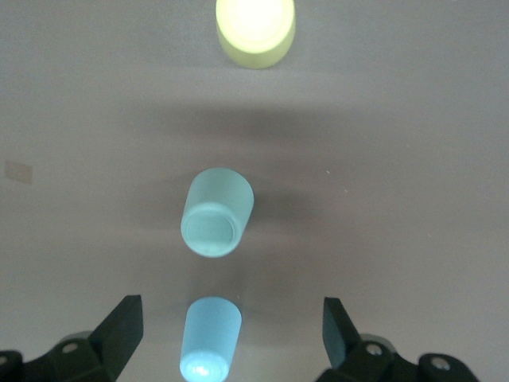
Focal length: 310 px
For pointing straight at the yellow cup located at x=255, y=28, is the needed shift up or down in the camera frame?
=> up
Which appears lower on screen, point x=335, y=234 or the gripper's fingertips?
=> the gripper's fingertips
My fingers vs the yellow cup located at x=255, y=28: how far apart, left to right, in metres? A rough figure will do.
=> 0.01 right
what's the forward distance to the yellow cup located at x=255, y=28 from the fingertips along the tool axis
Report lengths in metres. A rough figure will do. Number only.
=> 0.08
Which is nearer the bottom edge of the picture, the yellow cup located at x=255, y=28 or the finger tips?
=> the finger tips
